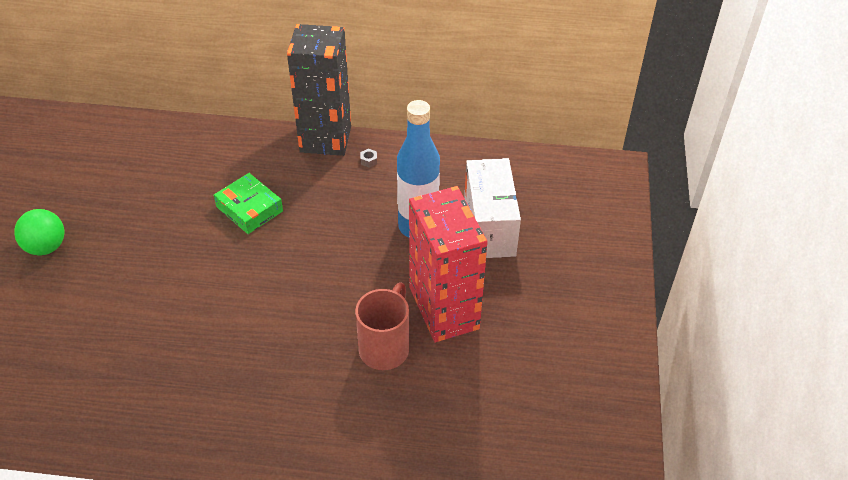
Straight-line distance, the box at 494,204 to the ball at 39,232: 2 ft.
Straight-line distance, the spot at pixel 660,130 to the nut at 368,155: 5 ft.
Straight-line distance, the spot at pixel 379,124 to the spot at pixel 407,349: 3 ft.
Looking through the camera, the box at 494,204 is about 4 ft away.
